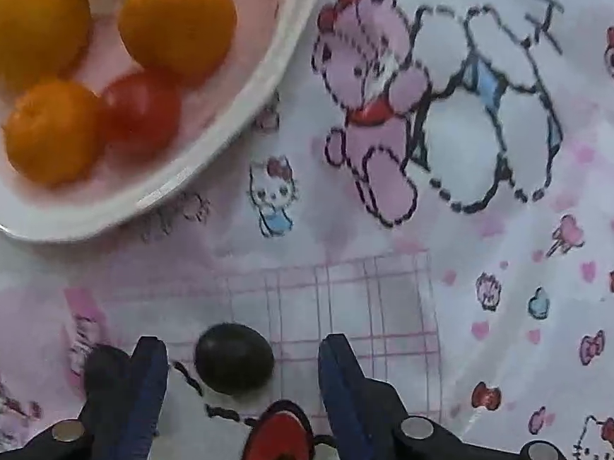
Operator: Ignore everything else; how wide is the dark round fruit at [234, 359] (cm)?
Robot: Something like 2.5 cm.
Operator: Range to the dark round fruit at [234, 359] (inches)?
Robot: It's about 5.0 in away.
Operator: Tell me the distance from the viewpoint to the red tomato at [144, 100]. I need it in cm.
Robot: It's about 14.0 cm away.
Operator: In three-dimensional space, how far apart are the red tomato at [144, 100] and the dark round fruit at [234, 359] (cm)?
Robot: ~8.9 cm
